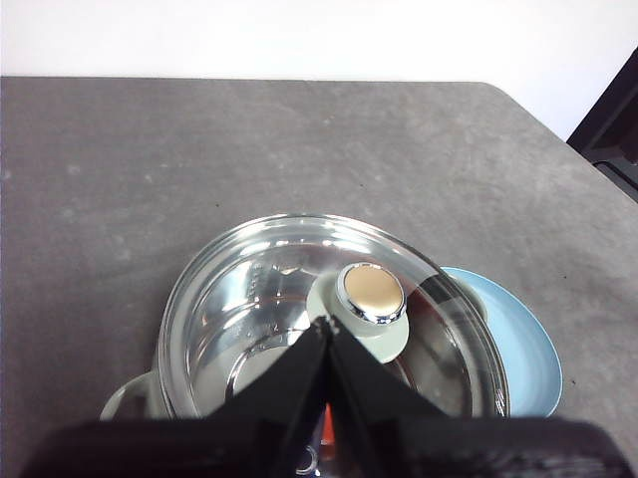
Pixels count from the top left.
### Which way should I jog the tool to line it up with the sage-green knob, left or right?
Right

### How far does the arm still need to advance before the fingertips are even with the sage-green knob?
13cm

